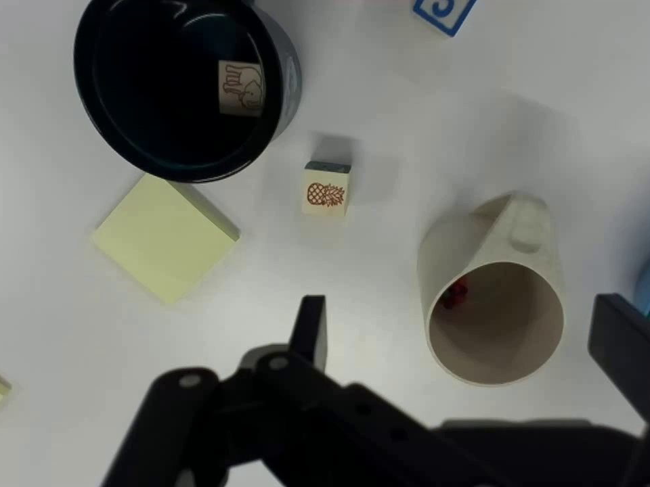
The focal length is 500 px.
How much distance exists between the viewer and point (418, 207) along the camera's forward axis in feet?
1.176

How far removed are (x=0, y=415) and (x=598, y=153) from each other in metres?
0.550

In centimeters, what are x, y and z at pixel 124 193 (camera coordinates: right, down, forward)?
(-14.8, -3.7, 38.5)

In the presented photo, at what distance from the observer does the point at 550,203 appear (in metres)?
0.344

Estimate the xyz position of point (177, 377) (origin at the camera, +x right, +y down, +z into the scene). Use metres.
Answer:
(-0.032, 0.029, 0.110)

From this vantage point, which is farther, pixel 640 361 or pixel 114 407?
pixel 114 407

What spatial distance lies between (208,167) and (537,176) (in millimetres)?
222

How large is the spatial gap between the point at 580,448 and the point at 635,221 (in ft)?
1.031

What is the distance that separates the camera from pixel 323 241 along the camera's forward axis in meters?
0.377

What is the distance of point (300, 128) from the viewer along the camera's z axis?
351mm

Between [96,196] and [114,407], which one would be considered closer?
[96,196]

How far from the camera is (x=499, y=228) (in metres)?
0.265

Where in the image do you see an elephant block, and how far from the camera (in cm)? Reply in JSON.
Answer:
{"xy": [242, 88], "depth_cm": 31.2}

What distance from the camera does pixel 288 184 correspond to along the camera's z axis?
366 millimetres

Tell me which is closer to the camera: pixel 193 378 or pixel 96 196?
pixel 193 378

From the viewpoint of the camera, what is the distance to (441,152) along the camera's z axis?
0.343m

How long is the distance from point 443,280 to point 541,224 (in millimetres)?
63

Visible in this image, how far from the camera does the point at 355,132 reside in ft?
1.136
